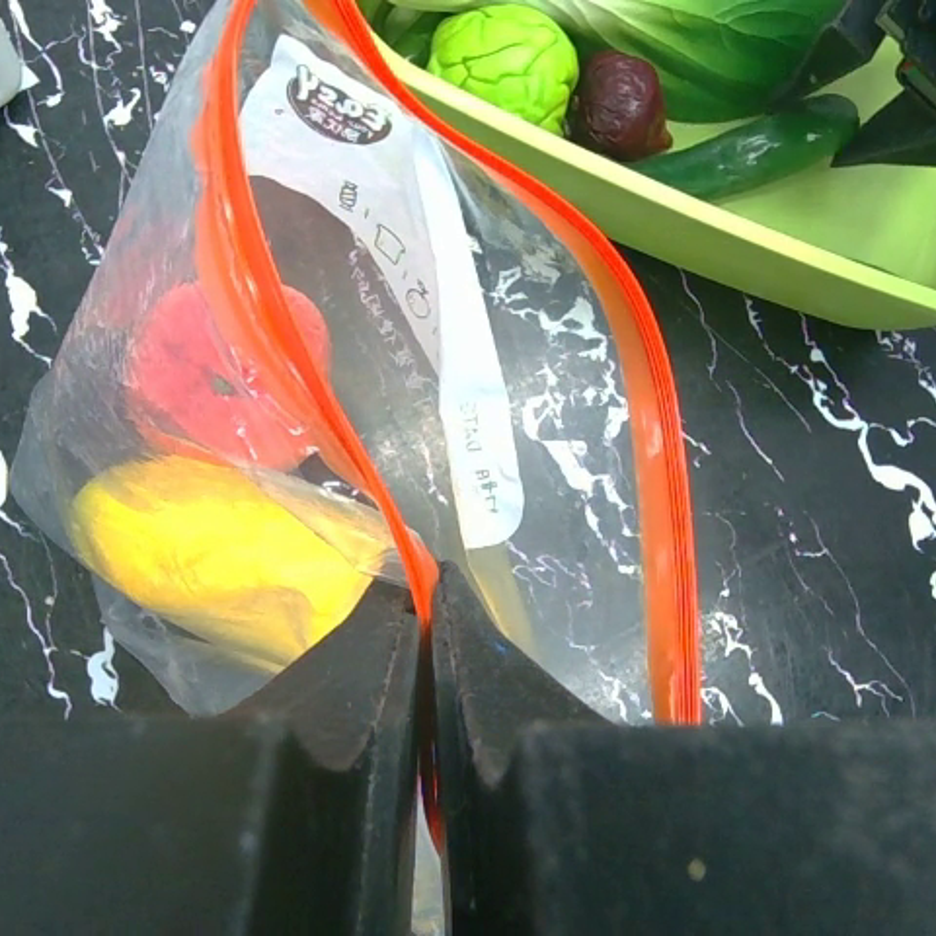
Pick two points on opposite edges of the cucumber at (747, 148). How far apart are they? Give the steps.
True span ~ 3.0 cm
Opposite edges: (739, 126), (761, 187)
Span in the image = sqrt((761 - 739)**2 + (187 - 126)**2) = 65 px
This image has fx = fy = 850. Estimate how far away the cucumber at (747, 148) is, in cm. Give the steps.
Depth = focal length * true span / span in the image = 850 * 3.0 / 65 = 39.2 cm
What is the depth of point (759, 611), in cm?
38.7
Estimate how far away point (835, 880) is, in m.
0.030
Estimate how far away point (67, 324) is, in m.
0.359
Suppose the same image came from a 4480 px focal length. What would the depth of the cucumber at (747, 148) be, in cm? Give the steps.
Depth = focal length * true span / span in the image = 4480 * 3.0 / 65 = 206.8 cm
